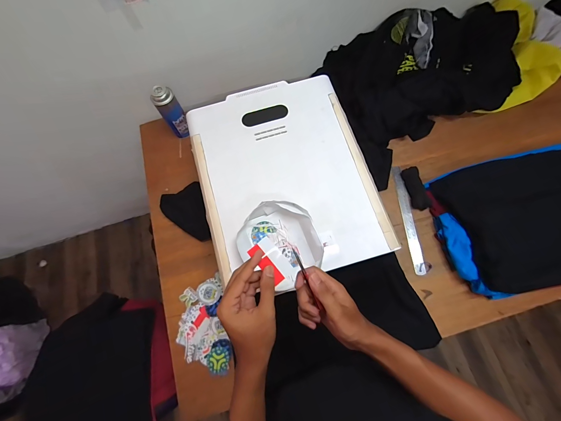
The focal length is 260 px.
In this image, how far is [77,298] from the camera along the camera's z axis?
152.6cm

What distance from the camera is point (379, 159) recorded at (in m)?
0.811

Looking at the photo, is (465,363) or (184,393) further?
(465,363)

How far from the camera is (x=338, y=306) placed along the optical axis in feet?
1.227

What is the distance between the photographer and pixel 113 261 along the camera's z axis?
5.189 ft

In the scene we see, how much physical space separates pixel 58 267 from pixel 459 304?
2032mm

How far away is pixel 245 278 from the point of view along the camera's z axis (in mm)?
362

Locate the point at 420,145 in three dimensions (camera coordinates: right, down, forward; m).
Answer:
(0.438, -0.204, 0.828)

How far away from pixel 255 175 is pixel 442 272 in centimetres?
56.5

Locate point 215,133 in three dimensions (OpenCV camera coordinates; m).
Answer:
(-0.168, -0.198, 0.680)

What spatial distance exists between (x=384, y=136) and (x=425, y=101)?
0.467ft

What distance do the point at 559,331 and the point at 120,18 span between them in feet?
7.381

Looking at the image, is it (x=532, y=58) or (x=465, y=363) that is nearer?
(x=532, y=58)

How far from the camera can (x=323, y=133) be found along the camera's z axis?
0.667 m

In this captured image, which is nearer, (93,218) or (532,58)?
(532,58)

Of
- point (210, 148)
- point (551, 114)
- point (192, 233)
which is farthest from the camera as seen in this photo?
point (551, 114)

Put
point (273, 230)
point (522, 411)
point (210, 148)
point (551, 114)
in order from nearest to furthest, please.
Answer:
point (273, 230), point (210, 148), point (551, 114), point (522, 411)

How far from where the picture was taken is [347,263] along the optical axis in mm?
569

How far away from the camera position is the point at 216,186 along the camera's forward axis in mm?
636

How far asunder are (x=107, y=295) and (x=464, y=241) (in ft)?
3.745

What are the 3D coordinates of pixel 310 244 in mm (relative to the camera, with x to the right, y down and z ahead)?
(64, 74, 567)

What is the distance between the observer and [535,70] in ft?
2.712

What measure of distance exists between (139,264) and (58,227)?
0.539m
